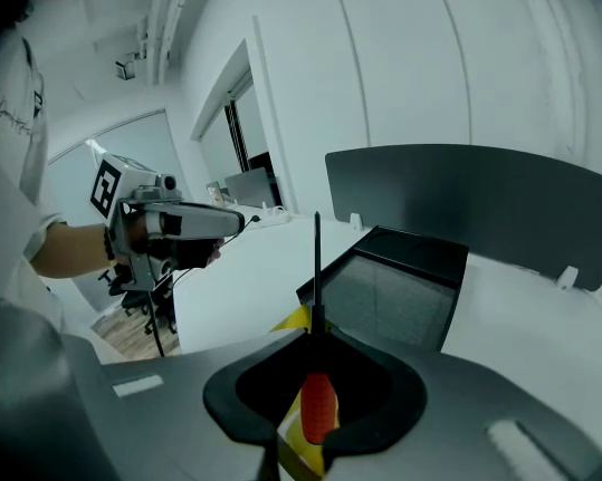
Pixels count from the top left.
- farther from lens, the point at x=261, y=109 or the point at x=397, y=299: the point at x=261, y=109
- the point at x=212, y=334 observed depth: 30.1 centimeters
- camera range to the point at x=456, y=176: 25.0 centimeters
